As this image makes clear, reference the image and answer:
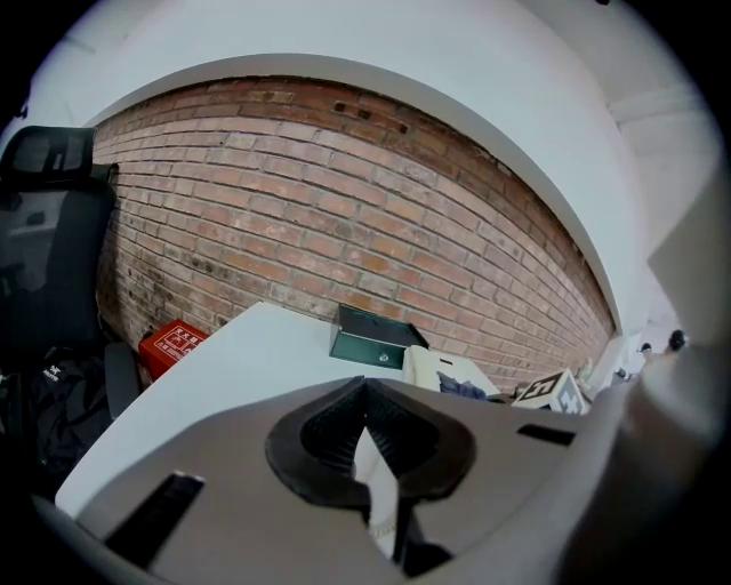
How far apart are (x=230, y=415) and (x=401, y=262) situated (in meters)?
0.490

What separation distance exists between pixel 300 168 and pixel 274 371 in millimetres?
504

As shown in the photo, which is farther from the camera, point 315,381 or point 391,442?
point 315,381

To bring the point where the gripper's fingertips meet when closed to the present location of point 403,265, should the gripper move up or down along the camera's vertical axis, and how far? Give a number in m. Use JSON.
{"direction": "up", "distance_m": 0.132}

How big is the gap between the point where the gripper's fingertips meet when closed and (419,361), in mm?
250

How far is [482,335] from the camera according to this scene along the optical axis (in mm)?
590

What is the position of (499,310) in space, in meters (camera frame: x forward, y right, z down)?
(0.566, 0.520, 0.069)

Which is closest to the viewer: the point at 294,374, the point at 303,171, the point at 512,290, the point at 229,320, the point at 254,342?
the point at 294,374

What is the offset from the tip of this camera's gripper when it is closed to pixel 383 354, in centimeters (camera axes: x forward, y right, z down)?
(27.8, 3.4, 9.3)

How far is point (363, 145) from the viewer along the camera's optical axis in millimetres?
395

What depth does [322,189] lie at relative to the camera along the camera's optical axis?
1.388ft

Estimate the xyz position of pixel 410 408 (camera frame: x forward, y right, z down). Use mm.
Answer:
(69, 21, 53)

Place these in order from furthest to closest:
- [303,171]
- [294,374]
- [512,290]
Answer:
[512,290] → [303,171] → [294,374]

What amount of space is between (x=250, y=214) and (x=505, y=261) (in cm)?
84.8

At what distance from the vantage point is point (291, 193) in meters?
0.419

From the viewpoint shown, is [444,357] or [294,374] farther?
[444,357]

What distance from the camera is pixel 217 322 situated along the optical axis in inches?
19.79

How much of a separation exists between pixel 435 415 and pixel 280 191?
55.5 cm

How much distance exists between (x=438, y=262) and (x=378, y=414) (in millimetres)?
493

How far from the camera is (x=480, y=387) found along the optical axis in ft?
1.443

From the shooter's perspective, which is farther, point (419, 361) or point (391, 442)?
point (419, 361)

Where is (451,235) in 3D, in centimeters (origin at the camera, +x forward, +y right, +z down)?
(48.1, 26.4, -17.2)

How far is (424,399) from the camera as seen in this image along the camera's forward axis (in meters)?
0.076

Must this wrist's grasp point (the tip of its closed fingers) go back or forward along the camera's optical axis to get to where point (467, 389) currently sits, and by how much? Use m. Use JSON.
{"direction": "forward", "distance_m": 0.133}

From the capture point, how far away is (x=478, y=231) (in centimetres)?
48.1

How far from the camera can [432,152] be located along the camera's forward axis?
1.338 feet

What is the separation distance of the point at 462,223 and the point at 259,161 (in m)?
0.632
